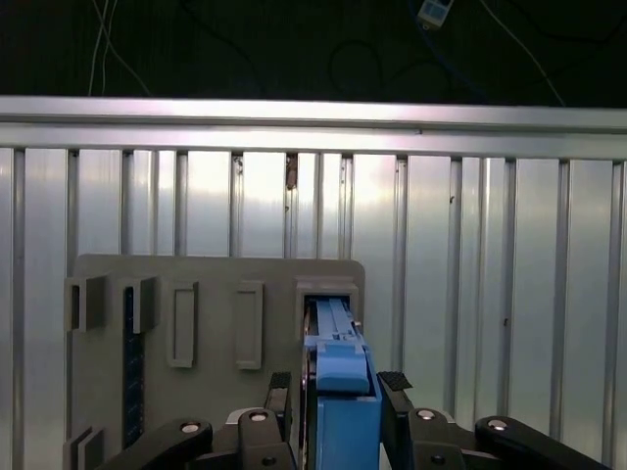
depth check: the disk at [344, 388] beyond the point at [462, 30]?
no
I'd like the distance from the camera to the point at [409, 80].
~109.3 cm
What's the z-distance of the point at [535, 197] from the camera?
~27.9 cm
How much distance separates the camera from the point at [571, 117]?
~27.5 cm
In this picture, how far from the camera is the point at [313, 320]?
~20.3 cm
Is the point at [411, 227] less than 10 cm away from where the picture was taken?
no
